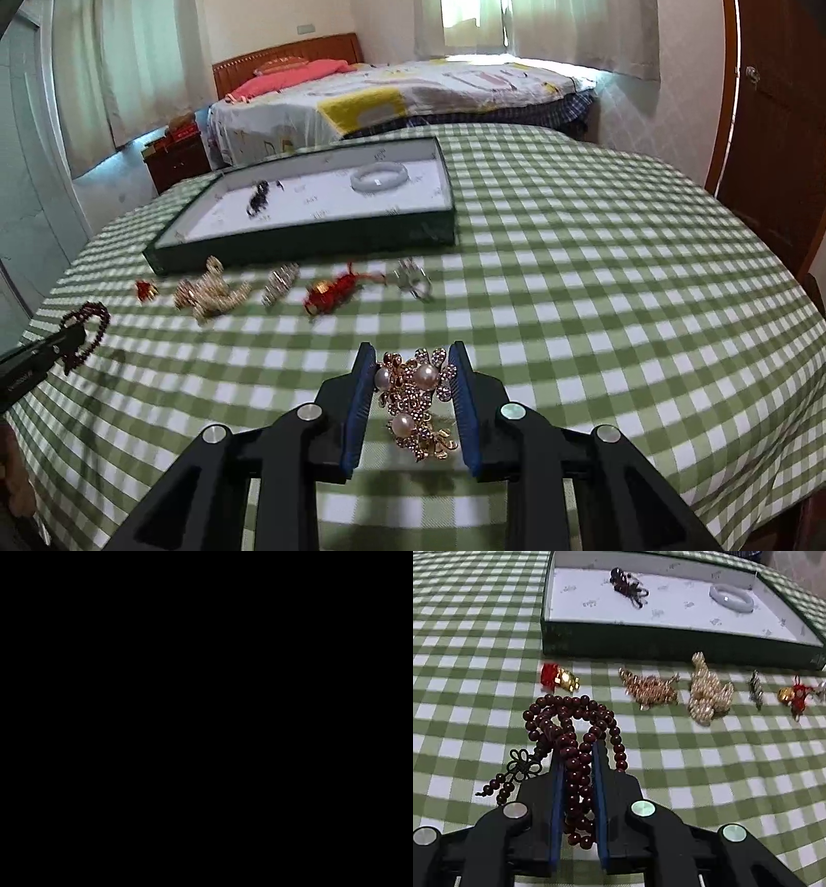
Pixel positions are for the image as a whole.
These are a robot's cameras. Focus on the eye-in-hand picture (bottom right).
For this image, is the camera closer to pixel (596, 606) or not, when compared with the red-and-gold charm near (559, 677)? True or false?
false
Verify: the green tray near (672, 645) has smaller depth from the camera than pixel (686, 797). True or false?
false
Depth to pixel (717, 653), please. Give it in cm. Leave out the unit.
26.2
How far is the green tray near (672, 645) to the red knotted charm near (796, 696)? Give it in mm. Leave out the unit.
132
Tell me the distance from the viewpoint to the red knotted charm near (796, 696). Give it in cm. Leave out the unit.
24.5
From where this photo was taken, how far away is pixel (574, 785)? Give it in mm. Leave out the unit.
113
